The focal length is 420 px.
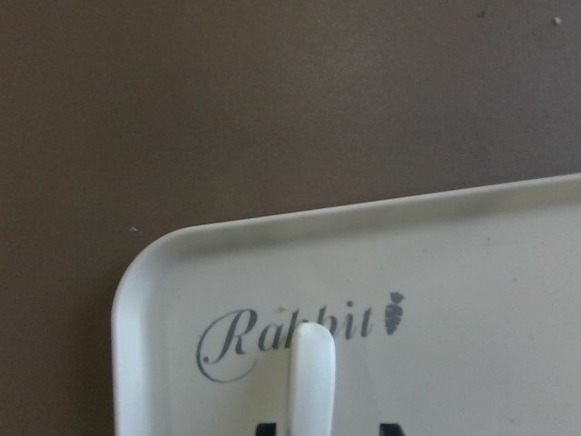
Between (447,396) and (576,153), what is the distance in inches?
4.88

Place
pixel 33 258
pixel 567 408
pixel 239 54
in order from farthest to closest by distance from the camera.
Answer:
pixel 239 54 → pixel 33 258 → pixel 567 408

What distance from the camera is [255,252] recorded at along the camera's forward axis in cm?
18.2

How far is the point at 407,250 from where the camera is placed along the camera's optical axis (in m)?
0.181

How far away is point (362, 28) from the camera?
210 mm

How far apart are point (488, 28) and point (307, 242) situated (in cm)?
14.2

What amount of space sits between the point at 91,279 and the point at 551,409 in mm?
198

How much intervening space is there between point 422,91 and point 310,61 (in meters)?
0.056

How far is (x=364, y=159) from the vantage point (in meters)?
0.193

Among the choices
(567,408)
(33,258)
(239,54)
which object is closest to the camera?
(567,408)

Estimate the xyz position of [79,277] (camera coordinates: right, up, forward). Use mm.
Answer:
(-93, -27, 184)

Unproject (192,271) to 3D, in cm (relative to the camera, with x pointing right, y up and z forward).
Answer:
(-4.2, -2.4, 18.1)

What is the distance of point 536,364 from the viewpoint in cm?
16.9

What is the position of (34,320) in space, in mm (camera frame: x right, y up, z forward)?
(-110, -45, 180)

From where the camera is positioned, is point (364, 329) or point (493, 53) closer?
point (364, 329)

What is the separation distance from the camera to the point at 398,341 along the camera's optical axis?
0.173 m

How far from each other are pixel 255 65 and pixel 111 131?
0.251ft

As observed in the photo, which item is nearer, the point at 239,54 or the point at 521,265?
the point at 521,265

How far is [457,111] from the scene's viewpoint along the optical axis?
7.80 inches

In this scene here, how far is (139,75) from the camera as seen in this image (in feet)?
0.679

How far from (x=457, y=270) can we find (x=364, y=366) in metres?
0.057

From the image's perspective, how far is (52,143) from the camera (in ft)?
0.654
